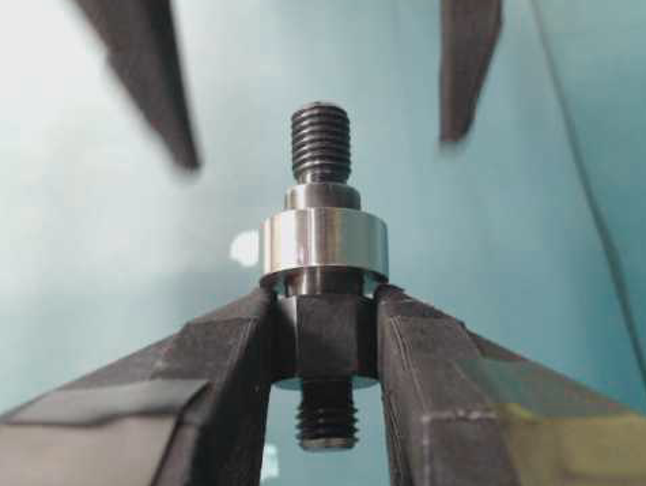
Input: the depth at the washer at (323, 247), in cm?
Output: 15.6
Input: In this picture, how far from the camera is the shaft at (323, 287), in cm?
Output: 15.6
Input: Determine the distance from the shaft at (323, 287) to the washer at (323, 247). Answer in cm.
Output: 0.7
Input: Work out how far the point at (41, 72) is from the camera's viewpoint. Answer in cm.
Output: 42.5
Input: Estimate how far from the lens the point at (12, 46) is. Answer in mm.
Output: 435
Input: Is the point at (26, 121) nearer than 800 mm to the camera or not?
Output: Yes.
